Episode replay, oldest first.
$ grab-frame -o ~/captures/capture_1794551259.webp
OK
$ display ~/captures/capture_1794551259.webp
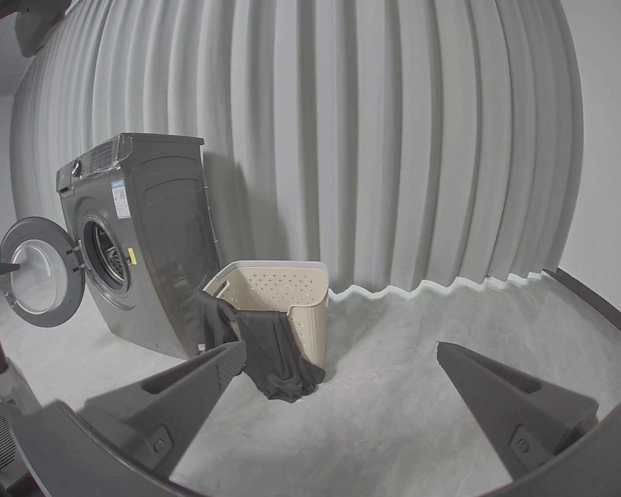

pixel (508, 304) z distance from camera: 82 cm.
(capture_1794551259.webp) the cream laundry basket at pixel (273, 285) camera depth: 80 cm.
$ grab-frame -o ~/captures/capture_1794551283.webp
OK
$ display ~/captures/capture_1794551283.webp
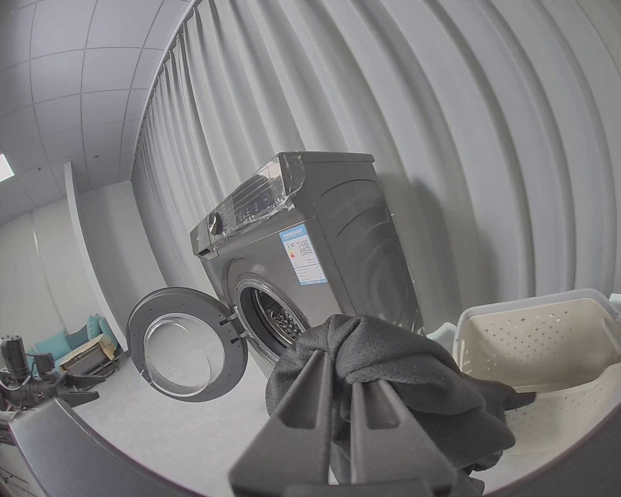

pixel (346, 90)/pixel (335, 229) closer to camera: Pixel (335, 229).
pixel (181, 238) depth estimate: 218 cm.
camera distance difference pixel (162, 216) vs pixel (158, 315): 187 cm.
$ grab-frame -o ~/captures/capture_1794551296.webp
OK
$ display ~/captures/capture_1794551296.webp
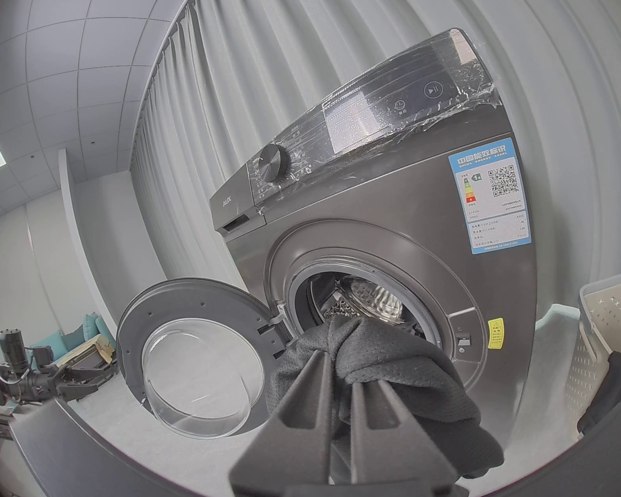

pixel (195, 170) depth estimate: 146 cm.
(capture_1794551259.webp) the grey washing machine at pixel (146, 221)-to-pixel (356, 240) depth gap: 48 cm.
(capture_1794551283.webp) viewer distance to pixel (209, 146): 130 cm.
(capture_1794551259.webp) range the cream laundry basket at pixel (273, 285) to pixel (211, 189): 57 cm.
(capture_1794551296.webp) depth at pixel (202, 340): 43 cm.
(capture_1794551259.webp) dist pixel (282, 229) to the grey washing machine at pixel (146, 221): 65 cm.
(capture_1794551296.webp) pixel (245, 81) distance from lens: 91 cm.
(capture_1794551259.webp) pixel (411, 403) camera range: 52 cm.
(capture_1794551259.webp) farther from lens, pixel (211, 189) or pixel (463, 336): Pixel (211, 189).
